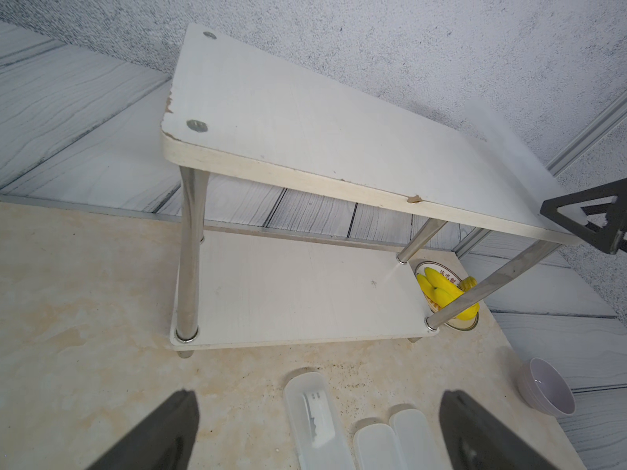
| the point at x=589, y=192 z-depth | 28.7 centimeters. |
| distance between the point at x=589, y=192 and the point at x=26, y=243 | 74.2 centimeters. |
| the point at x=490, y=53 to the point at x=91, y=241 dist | 74.0 centimeters. |
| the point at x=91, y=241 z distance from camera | 43.6 centimeters. |
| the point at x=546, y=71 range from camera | 51.7 centimeters. |
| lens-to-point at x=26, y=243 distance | 39.8 centimeters. |
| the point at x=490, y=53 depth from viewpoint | 47.2 centimeters. |
